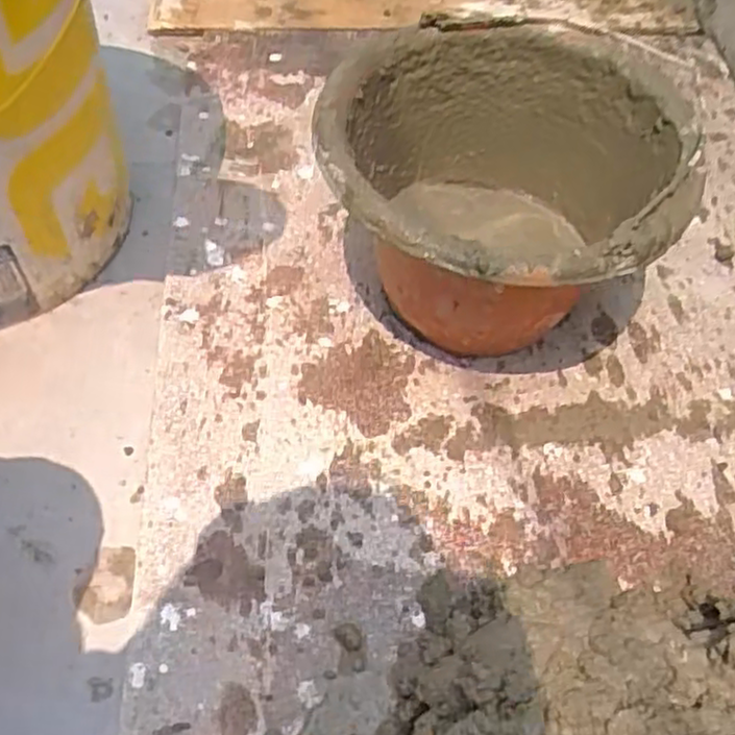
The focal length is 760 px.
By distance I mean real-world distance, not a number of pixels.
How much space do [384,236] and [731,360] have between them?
33.5cm

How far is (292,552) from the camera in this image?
51.2 cm

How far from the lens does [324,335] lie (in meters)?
0.613

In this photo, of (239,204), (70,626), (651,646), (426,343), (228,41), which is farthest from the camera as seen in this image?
(228,41)

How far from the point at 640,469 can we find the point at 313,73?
0.525m

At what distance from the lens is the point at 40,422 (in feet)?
1.853

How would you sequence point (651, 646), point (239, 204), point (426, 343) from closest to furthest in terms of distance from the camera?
point (651, 646) → point (426, 343) → point (239, 204)

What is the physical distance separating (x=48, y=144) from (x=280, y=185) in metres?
0.234

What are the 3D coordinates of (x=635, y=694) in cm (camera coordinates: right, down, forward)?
(14.2, 17.4, 39.7)

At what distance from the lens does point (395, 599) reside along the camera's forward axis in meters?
0.495

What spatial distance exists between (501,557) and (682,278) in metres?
0.320

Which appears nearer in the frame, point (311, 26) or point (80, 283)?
point (80, 283)

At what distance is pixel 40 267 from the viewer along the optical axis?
586 mm

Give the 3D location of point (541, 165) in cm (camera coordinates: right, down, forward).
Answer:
(14.7, -17.1, 64.6)

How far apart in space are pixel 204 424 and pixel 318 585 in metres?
0.148

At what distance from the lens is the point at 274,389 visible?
0.582 m

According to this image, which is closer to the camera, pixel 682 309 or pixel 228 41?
pixel 682 309

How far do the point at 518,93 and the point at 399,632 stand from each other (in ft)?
1.401

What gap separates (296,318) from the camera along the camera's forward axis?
61.8 cm

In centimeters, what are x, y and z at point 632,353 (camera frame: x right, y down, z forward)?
(21.5, -1.1, 61.8)

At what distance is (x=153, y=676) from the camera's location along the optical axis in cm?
46.3

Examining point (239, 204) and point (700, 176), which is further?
point (239, 204)

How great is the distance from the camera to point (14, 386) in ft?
1.922
